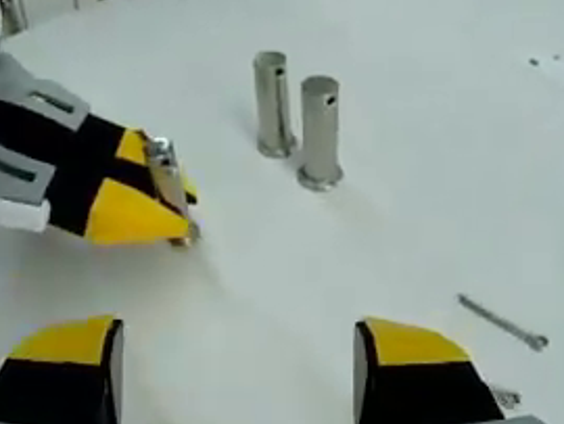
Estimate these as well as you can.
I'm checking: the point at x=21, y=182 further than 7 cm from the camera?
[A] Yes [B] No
[A] Yes
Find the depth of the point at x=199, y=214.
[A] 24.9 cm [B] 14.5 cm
[A] 24.9 cm
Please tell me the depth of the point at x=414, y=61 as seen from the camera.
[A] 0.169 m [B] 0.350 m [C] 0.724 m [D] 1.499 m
[B] 0.350 m
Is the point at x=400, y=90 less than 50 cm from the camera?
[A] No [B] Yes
[B] Yes
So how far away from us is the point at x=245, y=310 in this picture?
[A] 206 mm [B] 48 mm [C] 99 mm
[A] 206 mm
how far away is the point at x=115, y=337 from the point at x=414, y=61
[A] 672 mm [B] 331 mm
[B] 331 mm
